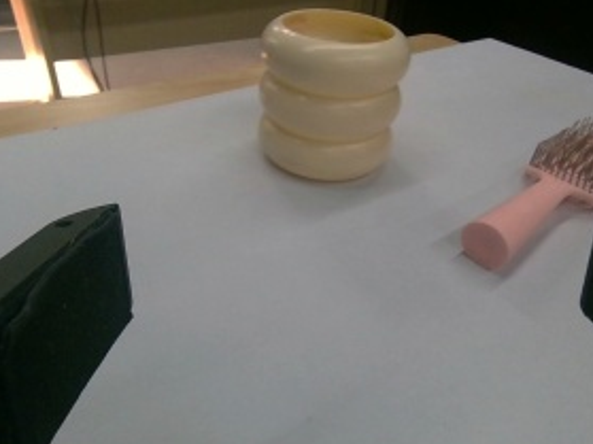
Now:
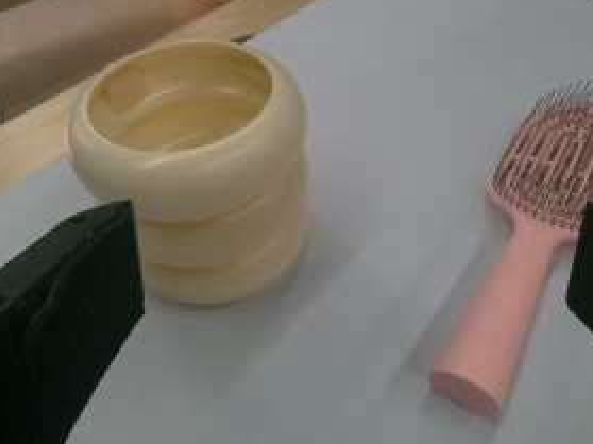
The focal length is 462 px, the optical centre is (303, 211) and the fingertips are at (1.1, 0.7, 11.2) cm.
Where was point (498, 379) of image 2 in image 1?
[514, 236]
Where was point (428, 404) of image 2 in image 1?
[455, 261]
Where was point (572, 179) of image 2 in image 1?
[589, 164]
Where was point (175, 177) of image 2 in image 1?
[323, 57]
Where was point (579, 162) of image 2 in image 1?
out of view
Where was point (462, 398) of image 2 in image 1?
[483, 254]
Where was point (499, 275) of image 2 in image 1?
[523, 195]
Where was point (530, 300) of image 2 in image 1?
[542, 215]
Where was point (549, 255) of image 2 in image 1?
[563, 197]
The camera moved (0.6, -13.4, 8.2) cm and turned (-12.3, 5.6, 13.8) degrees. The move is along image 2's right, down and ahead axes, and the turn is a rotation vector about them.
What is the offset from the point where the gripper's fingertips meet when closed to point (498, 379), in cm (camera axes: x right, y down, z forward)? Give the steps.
Same point in image 1: (514, 236)
Lens distortion: small
Without the rotation = (514, 236) rotated by (12.3, -5.6, -13.8) degrees = (454, 93)
Parallax in y = 93 - 379 = -286 px
Pixels from centre = 93 - 211 = -118 px
Depth = (focal length × move down - pixels from centre × move ahead) / parallax = (462 × (-13.4) - (-118) × 8.2) / (-286) = (-6190.8 - (-967.6)) / (-286) = -5223.2 / (-286) = 18.3 cm
Right of the camera = (x - centre x) × depth / focal length = (498 - 303) × 18.3 / 462 = 7.7 cm
Down from the camera = (y - centre y) × depth / focal length = (379 - 211) × 18.3 / 462 = 6.7 cm
From the fingertips = (right, down, depth) - fingertips = (7.7, 6.7, 18.3) - (1.1, 0.7, 11.2) = (6.6, 6.0, 7.1) cm
Would closing now pinch that exact spot? no
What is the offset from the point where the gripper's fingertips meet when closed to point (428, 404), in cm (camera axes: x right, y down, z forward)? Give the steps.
Same point in image 1: (455, 261)
Lens distortion: small
Without the rotation = (455, 261) rotated by (12.3, -5.6, -13.8) degrees = (403, 131)
Parallax in y = 131 - 404 = -273 px
Pixels from centre = 131 - 211 = -80 px
Depth = (focal length × move down - pixels from centre × move ahead) / parallax = (462 × (-13.4) - (-80) × 8.2) / (-273) = (-6190.8 - (-656)) / (-273) = -5534.8 / (-273) = 20.3 cm
Right of the camera = (x - centre x) × depth / focal length = (428 - 303) × 20.3 / 462 = 5.5 cm
Down from the camera = (y - centre y) × depth / focal length = (404 - 211) × 20.3 / 462 = 8.5 cm
From the fingertips = (right, down, depth) - fingertips = (5.5, 8.5, 20.3) - (1.1, 0.7, 11.2) = (4.4, 7.8, 9.1) cm
Would closing now pinch that exact spot? no
